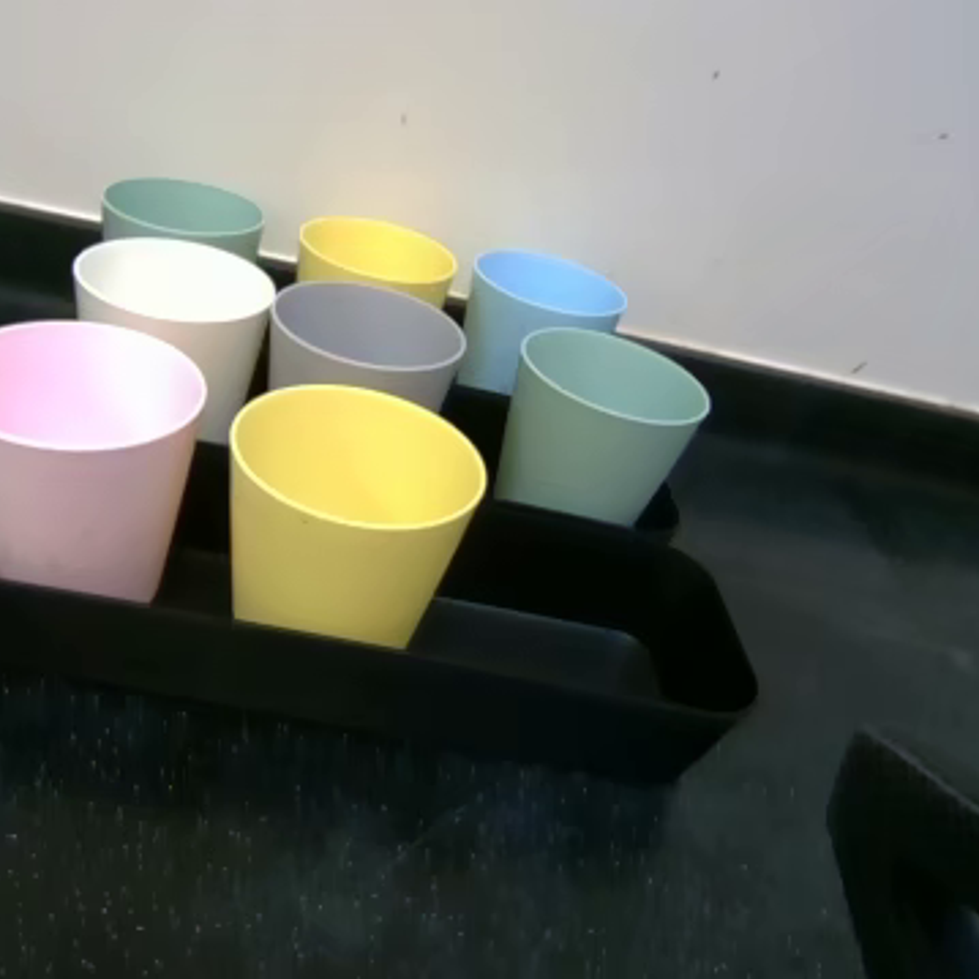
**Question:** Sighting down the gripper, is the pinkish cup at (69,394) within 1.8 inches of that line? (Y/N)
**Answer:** N.

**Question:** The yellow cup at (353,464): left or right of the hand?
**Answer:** Left.

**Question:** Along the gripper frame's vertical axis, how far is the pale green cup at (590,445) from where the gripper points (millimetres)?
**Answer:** Down 58 millimetres.

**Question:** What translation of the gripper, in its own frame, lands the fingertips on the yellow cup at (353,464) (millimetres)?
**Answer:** Left 18 millimetres, down 49 millimetres and forward 194 millimetres.

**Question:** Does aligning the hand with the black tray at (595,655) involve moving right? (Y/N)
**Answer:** Y.

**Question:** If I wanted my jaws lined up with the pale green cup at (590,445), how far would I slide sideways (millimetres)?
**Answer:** Right 67 millimetres.

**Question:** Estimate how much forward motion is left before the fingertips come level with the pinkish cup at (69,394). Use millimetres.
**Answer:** About 188 millimetres.

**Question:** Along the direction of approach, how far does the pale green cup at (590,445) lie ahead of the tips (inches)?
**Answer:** About 9.3 inches.

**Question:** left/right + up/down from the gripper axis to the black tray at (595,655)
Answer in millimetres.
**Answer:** Right 74 millimetres and down 134 millimetres.

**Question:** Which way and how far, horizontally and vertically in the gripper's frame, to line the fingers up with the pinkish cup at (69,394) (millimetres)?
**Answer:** Left 108 millimetres and down 24 millimetres.

